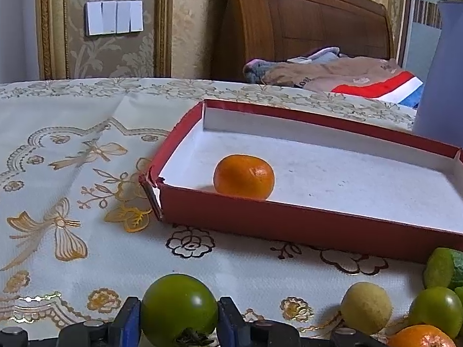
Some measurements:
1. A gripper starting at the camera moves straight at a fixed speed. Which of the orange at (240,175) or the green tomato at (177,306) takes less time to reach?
the green tomato
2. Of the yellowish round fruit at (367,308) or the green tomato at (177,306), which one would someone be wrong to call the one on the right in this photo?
the green tomato
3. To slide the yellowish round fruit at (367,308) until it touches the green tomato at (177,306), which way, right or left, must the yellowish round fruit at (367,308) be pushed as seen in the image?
left
